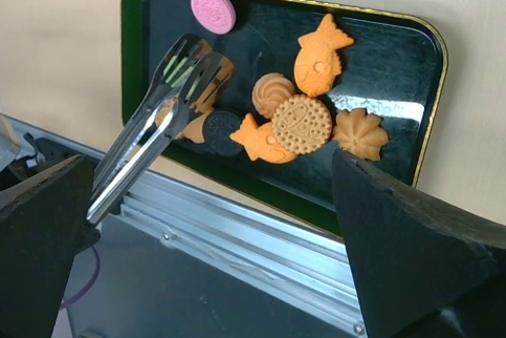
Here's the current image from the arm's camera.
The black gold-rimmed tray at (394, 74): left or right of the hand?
Right.
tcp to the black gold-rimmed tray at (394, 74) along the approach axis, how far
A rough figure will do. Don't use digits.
One hundred twenty-nine millimetres.
